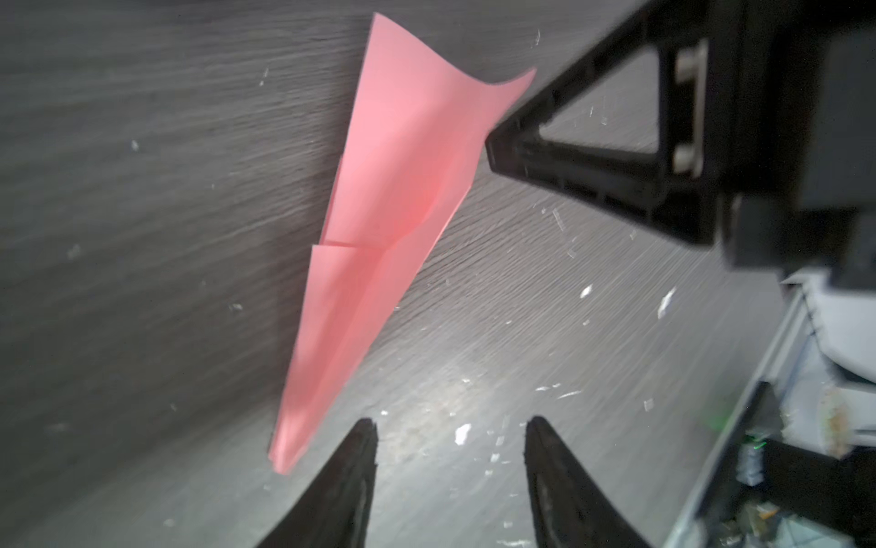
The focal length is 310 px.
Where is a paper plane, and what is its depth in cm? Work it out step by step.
Position in the image: (393, 190)
Opposite edges: (317, 428), (448, 62)
Apparent size = sqrt((448 - 317)^2 + (428 - 62)^2) = 389 px
True size: about 20.6 cm
Depth = focal length * true size / apparent size = 310 * 20.6 / 389 = 16.4 cm
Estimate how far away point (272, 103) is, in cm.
14.6
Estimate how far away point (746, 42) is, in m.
0.066
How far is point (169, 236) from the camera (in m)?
0.123
